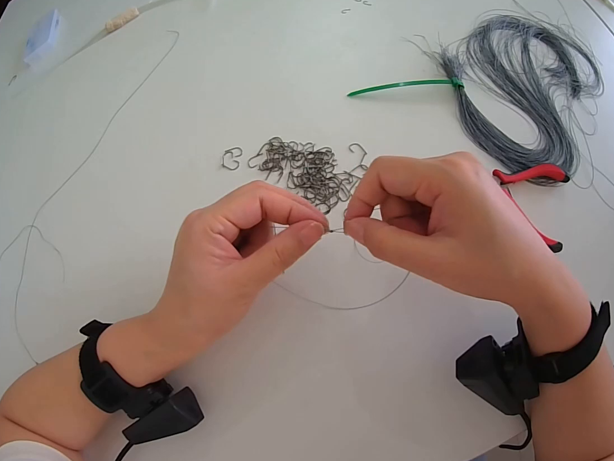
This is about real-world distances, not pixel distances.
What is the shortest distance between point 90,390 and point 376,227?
0.219m

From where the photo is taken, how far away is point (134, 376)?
0.193 m

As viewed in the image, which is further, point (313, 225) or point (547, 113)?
point (547, 113)

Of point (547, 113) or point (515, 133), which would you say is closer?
point (547, 113)

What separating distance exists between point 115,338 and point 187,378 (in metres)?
0.072

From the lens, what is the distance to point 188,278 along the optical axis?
18.7 cm

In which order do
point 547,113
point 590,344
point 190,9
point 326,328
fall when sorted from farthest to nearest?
1. point 190,9
2. point 547,113
3. point 326,328
4. point 590,344

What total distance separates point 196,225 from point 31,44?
54.8 cm

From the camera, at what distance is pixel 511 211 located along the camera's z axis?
0.157 metres

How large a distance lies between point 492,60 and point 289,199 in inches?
11.20

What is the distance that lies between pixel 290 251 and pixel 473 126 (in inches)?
8.33

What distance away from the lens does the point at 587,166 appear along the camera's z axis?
0.856ft

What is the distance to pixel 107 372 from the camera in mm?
188

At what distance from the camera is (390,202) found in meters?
0.199

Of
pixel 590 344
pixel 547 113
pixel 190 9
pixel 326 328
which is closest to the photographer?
pixel 590 344

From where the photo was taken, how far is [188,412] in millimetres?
218

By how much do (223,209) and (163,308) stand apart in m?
0.074

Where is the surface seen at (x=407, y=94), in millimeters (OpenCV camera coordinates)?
(96, -128, 297)

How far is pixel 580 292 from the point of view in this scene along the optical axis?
15.1 centimetres

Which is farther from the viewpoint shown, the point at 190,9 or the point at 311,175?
the point at 190,9

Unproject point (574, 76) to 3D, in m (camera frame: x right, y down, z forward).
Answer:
(0.323, -0.179, 0.285)

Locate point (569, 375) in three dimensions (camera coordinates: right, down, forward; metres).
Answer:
(0.169, 0.094, 0.157)

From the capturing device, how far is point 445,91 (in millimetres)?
293
